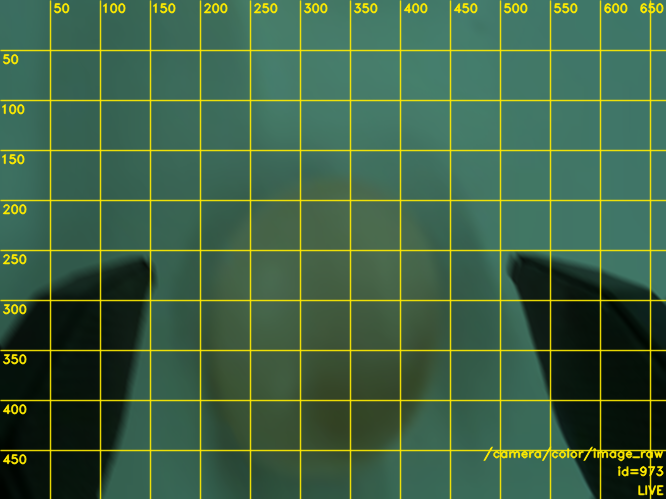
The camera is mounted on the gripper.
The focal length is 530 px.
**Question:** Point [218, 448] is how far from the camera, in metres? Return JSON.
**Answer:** {"answer_m": 0.102}

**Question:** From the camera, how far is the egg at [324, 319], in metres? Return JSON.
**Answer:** {"answer_m": 0.104}

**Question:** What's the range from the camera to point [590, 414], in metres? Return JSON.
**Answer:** {"answer_m": 0.078}

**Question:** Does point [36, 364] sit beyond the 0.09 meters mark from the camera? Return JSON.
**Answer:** {"answer": false}

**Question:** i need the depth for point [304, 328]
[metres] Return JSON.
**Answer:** {"answer_m": 0.104}

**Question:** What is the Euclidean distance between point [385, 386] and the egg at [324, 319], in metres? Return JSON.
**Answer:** {"answer_m": 0.017}

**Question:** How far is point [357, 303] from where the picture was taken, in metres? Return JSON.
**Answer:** {"answer_m": 0.106}

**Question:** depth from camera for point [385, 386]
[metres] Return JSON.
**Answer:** {"answer_m": 0.104}

